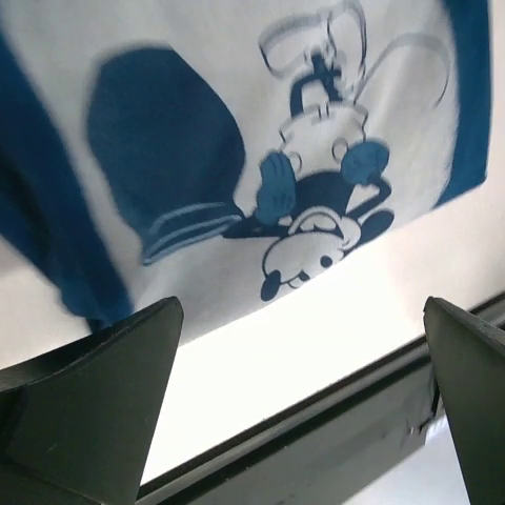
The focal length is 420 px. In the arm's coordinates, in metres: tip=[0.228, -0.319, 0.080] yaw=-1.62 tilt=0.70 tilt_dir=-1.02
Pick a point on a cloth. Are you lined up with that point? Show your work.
Cloth: pixel (203, 152)
Going straight down, the gripper lands at: (209, 235)
Gap right in the picture ≈ -0.004 m
Gap up in the picture ≈ 0.044 m
Picture right, in the arm's axes = (cos(yaw), sin(yaw)) = (cos(-1.62), sin(-1.62)) = (-0.049, -0.999)
Picture up, in the arm's axes = (-sin(yaw), cos(yaw)) = (0.999, -0.049)
Move = gap right × picture right + gap up × picture up = -0.004 × (-0.049, -0.999) + 0.044 × (0.999, -0.049) = (0.044, 0.002) m
New position = tip + move = (0.228, -0.319) + (0.044, 0.002) = (0.272, -0.317) m
Length of the move = √(0.044² + 0.002²) = 0.044 m
Lined up (within 0.02 m)? 0.044 ≥ 0.02, so no
